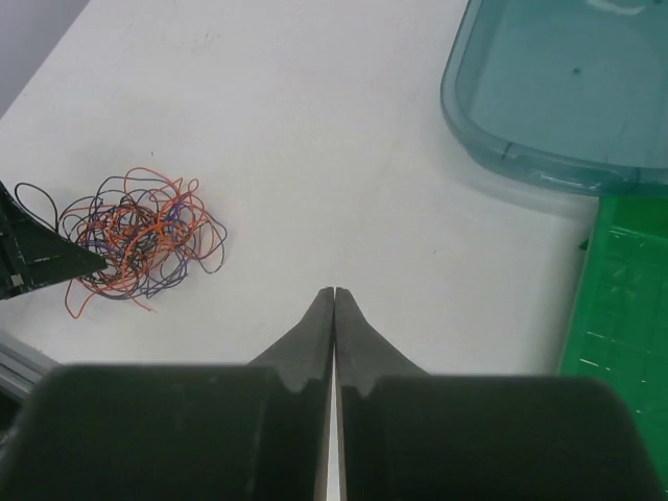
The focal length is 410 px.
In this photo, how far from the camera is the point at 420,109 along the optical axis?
0.48 metres

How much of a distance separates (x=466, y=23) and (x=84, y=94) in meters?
0.55

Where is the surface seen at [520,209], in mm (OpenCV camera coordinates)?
(187, -42, 418)

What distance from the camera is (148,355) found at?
0.43 m

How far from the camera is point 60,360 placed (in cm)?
45.1

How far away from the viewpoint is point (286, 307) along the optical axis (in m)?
0.43

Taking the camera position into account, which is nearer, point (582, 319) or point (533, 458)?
point (533, 458)

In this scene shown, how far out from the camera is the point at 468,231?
0.42 m

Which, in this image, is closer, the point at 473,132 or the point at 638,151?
the point at 473,132

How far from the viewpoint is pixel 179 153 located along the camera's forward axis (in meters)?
0.53

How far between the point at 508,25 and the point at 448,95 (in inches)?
8.16

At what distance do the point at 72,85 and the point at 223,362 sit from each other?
512mm

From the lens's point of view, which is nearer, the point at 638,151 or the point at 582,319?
the point at 582,319

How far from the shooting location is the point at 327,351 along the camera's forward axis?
9.0 centimetres

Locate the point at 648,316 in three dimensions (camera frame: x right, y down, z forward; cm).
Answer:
(27.3, 5.9, 35.6)

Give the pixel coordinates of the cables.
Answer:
[137, 245]

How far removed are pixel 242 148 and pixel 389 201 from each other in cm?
20.3

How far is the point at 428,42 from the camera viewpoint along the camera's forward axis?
20.56 inches
